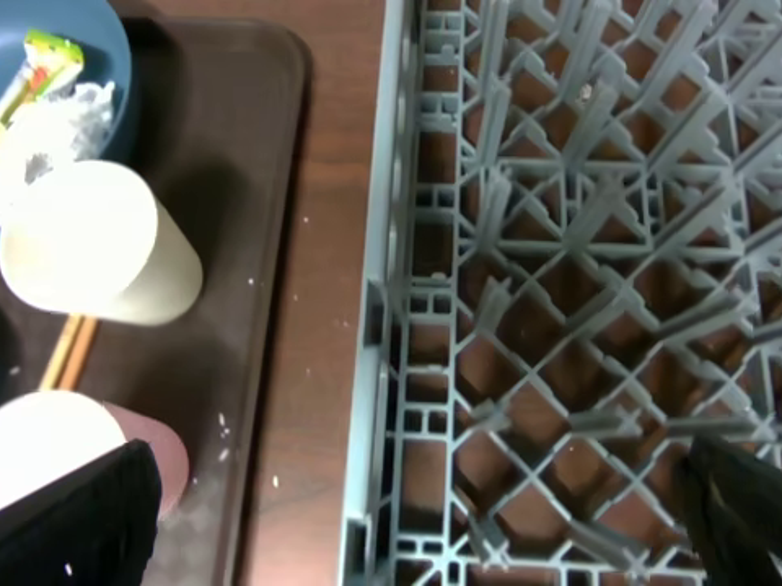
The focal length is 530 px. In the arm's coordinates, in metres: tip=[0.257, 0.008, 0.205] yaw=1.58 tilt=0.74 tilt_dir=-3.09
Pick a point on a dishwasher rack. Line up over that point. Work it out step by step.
Dishwasher rack: pixel (579, 293)
Going straight down, the gripper lands at: (425, 468)
Error right in the picture ~ 0.093 m
Error up in the picture ~ 0.100 m
Picture right, in the arm's axes = (cos(yaw), sin(yaw)) = (cos(1.58), sin(1.58)) = (-0.009, 1.000)
Picture up, in the arm's axes = (-sin(yaw), cos(yaw)) = (-1.000, -0.009)
Move = error right * picture right + error up * picture up = 0.093 * (-0.009, 1.000) + 0.100 * (-1.000, -0.009) = (-0.101, 0.092) m
New position = tip + move = (0.257, 0.008) + (-0.101, 0.092) = (0.156, 0.100) m
Length of the move = sqrt((-0.101)**2 + 0.092**2) = 0.137 m
Lined up before moving (within 0.02 m)? 0.137 >= 0.02, so no
